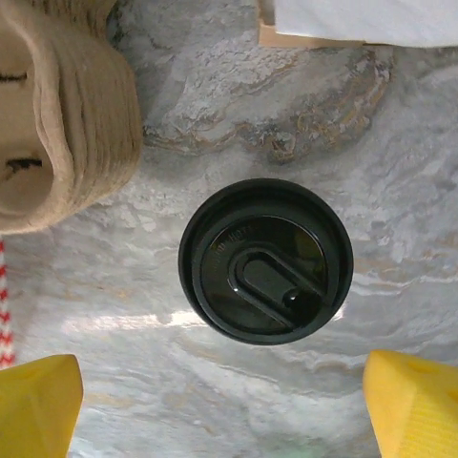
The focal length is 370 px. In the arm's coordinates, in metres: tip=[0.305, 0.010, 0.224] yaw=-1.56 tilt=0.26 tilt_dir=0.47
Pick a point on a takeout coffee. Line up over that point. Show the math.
Takeout coffee: at (265, 260)
Spot straight below the gripper: (243, 266)
Gap right in the picture ≈ 0.011 m
Gap up in the picture ≈ 0.003 m
Picture right, in the arm's axes = (cos(yaw), sin(yaw)) = (cos(-1.56), sin(-1.56)) = (0.011, -1.000)
Picture up, in the arm's axes = (-sin(yaw), cos(yaw)) = (1.000, 0.011)
Move = gap right * picture right + gap up * picture up = 0.011 * (0.011, -1.000) + 0.003 * (1.000, 0.011) = (0.003, -0.011) m
New position = tip + move = (0.305, 0.010) + (0.003, -0.011) = (0.308, -0.001) m
Length of the move = sqrt(0.003^2 + (-0.011)^2) = 0.011 m
Already lined up (within 0.02 m)? 0.011 < 0.02, so yes
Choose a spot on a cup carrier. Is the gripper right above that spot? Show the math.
Cup carrier: at (18, 125)
Spot straight below the gripper: (243, 266)
Gap right in the picture ≈ -0.126 m
Gap up in the picture ≈ 0.070 m
Picture right, in the arm's axes = (cos(yaw), sin(yaw)) = (cos(-1.56), sin(-1.56)) = (0.011, -1.000)
Picture up, in the arm's axes = (-sin(yaw), cos(yaw)) = (1.000, 0.011)
Move = gap right * picture right + gap up * picture up = -0.126 * (0.011, -1.000) + 0.070 * (1.000, 0.011) = (0.069, 0.127) m
New position = tip + move = (0.305, 0.010) + (0.069, 0.127) = (0.374, 0.137) m
Length of the move = sqrt(0.069^2 + 0.127^2) = 0.145 m
Lined up (within 0.02 m)? 0.145 >= 0.02, so no
